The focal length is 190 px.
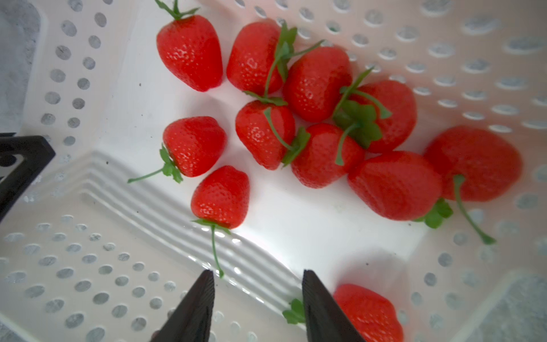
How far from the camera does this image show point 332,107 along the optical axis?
0.122m

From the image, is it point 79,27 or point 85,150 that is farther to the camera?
point 85,150

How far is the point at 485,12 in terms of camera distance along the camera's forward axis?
0.074m

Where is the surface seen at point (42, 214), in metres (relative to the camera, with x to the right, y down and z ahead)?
(-0.187, 0.035, 0.163)

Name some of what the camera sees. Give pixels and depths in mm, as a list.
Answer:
- strawberry (369, 314): 140 mm
- basket (89, 267): 154 mm

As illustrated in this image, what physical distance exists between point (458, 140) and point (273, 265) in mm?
148

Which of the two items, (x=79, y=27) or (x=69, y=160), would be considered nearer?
(x=79, y=27)

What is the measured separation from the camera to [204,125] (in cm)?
13.7

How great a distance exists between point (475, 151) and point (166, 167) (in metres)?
0.189

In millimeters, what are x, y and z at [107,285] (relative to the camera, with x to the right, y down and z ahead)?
(-121, 85, 151)

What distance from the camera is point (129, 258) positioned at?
0.563 feet

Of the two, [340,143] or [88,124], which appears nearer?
[340,143]

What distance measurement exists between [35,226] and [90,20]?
0.517ft

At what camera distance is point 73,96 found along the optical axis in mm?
147

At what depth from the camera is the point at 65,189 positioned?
172mm

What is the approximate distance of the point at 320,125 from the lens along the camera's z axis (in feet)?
0.406

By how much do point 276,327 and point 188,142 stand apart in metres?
0.164

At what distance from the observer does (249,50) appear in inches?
4.61
